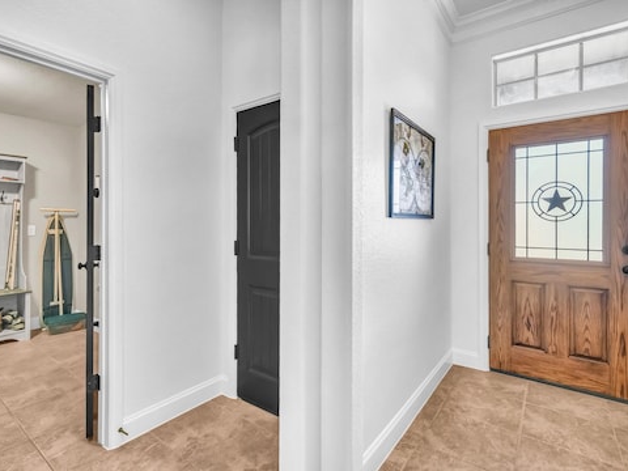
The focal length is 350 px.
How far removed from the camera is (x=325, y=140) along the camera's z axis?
151 cm

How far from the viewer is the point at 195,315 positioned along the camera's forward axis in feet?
7.94

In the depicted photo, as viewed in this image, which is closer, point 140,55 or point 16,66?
point 140,55

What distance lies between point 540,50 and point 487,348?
248 centimetres

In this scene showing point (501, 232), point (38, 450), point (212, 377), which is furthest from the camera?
point (501, 232)

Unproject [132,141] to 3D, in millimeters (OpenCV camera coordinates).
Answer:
(-1071, -552, 2016)

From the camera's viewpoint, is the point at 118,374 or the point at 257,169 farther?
the point at 257,169

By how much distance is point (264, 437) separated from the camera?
2068 millimetres

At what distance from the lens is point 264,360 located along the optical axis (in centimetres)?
239

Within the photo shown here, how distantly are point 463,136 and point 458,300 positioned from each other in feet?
4.74

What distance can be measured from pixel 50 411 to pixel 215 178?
195cm

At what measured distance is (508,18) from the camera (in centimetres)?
291

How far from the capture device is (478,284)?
3.12m

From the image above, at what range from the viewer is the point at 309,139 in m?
1.48

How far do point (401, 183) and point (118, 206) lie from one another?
1621 mm

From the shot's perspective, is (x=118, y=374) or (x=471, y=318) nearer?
(x=118, y=374)

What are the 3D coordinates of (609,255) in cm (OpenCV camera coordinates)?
(211, 14, 264)

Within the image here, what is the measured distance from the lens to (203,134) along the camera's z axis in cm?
245

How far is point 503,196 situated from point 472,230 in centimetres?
36

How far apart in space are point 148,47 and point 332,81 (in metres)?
1.35

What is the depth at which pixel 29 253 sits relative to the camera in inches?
170

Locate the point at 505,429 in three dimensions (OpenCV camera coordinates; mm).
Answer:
(1156, 1179, 2198)

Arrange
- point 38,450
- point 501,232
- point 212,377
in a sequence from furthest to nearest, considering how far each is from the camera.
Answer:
point 501,232
point 212,377
point 38,450
